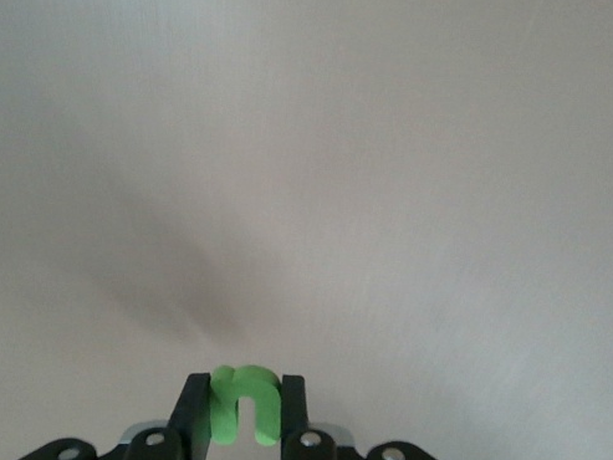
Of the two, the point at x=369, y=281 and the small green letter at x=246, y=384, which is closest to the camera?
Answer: The small green letter at x=246, y=384, by the look of it.
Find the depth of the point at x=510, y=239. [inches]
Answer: Close to 8.3 in.
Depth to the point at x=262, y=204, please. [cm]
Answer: 20.0 cm from the camera.
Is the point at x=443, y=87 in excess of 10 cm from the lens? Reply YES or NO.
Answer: YES
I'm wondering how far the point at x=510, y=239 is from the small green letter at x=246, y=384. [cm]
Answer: Just about 13.1 cm.
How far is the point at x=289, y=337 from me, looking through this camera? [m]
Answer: Its depth is about 0.207 m.
